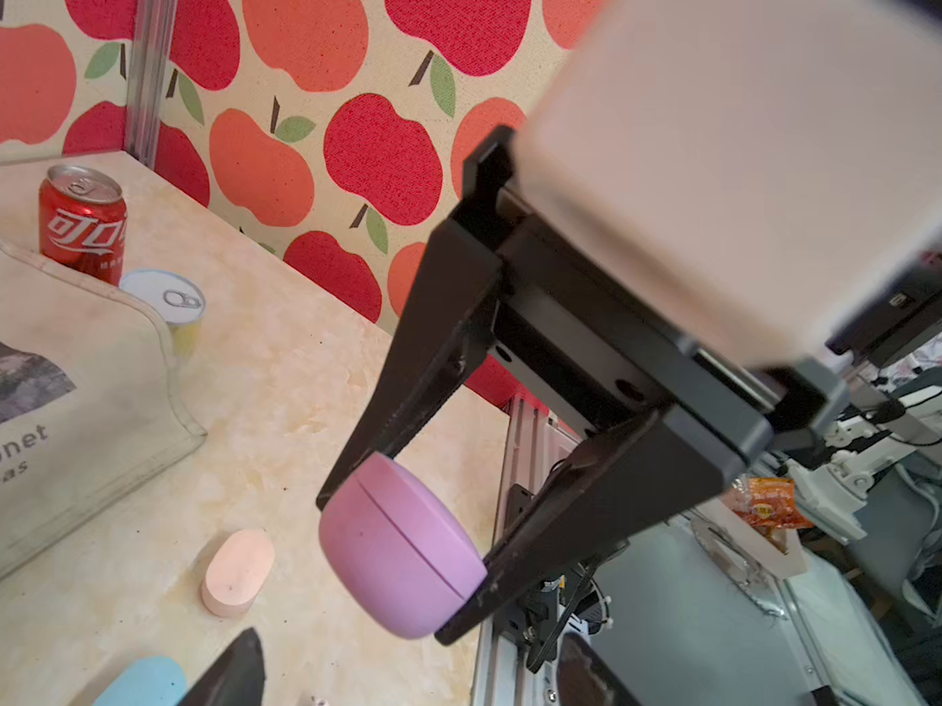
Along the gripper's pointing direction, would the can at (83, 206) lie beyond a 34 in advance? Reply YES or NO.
NO.
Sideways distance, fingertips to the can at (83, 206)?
Left by 10.9 in.
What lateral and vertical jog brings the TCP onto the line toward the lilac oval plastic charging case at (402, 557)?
Left by 0.1 in; up by 0.6 in.
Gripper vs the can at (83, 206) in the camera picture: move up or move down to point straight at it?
Up.
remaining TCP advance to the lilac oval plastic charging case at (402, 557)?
0.4 in.
